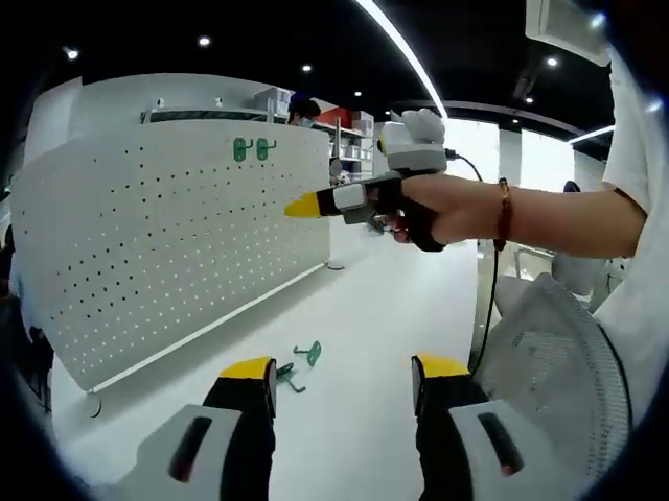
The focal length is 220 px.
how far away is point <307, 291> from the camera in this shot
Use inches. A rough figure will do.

About 20in.

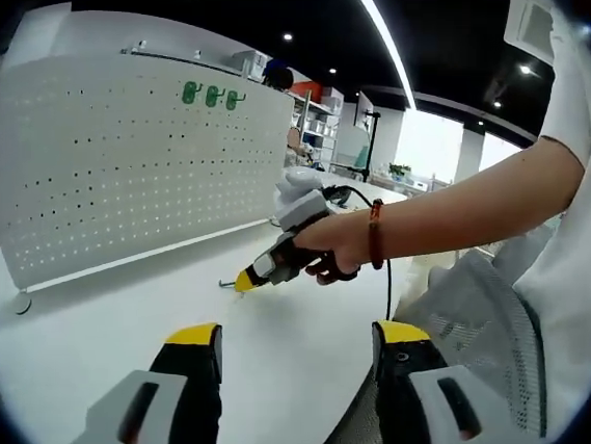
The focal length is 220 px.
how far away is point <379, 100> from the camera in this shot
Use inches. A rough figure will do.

About 185in.

